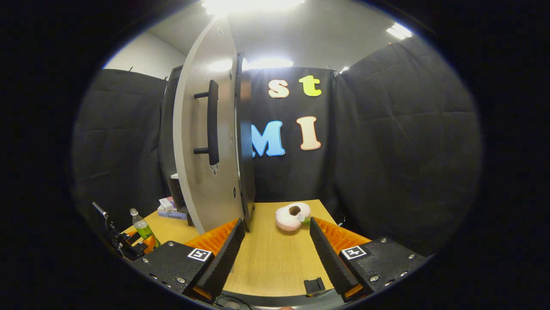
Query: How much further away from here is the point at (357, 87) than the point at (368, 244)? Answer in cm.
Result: 64 centimetres.
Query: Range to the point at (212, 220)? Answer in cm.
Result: 20 centimetres.
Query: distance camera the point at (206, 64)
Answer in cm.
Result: 16 centimetres.
